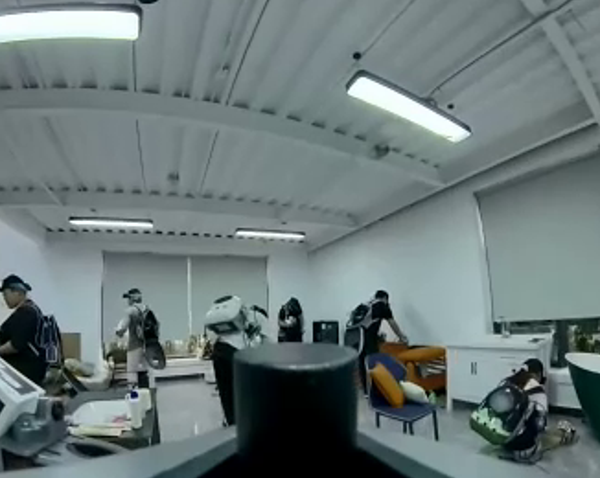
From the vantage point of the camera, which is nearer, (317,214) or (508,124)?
(508,124)

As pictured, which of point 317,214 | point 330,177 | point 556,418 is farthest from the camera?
point 317,214

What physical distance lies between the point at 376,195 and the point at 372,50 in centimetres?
250.4

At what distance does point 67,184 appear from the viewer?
2924mm

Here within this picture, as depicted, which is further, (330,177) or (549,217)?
(330,177)

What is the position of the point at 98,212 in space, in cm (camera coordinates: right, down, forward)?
(-306.0, -49.5, 379.0)

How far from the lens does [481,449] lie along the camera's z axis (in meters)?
1.50

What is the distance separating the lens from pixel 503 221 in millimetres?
2783

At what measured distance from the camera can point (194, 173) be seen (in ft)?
10.43

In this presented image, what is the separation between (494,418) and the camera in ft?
4.24

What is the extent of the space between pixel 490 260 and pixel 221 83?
10.653ft

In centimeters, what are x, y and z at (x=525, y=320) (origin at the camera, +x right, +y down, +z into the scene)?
(243.1, 80.0, 238.8)

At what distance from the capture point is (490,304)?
275.8 centimetres

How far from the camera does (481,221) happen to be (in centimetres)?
302.4

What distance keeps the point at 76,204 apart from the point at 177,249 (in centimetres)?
216.1

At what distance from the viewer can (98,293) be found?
437.1 cm

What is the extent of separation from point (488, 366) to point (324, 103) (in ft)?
9.16

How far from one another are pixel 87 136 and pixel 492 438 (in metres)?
4.03

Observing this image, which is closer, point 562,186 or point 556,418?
point 556,418

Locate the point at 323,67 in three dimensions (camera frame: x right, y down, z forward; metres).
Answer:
(0.153, -1.231, 1.873)

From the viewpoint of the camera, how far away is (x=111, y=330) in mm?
4331

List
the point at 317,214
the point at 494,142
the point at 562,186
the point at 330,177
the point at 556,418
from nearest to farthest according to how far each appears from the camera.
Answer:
the point at 556,418, the point at 562,186, the point at 494,142, the point at 330,177, the point at 317,214

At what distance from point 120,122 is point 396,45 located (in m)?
2.25
